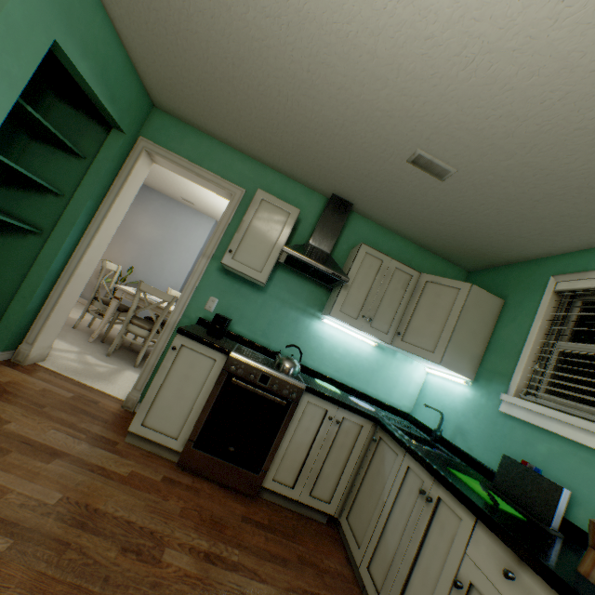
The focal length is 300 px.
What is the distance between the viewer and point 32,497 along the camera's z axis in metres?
1.38

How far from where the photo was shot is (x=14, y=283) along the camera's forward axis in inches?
98.3

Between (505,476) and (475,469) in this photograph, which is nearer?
(505,476)

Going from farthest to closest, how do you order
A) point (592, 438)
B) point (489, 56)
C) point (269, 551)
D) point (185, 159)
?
1. point (185, 159)
2. point (269, 551)
3. point (592, 438)
4. point (489, 56)

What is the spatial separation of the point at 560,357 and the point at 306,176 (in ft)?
7.44

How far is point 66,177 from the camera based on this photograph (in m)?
2.59

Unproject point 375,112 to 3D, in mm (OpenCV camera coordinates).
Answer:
(434, -1037, 1664)

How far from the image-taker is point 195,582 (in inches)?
52.9

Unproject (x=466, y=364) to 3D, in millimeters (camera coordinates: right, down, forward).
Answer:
(1326, 530, 2338)

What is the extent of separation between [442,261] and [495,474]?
76.3 inches

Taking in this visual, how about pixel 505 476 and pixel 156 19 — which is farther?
pixel 156 19

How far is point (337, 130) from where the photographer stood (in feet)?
6.36

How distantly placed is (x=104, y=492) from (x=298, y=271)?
2.04 m

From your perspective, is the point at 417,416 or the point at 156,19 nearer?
the point at 156,19

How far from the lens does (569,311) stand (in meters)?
1.98

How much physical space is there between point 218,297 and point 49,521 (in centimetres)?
175

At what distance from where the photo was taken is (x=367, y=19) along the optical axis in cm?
123

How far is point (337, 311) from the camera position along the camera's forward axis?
2.51m

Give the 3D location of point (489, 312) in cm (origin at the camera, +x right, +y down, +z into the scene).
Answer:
(154, 12, 239)

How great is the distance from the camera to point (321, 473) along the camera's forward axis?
2199 mm

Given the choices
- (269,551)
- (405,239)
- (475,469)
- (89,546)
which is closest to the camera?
(89,546)

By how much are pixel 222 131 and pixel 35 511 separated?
2.76m

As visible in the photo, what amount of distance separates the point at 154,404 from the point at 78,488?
1.98 feet
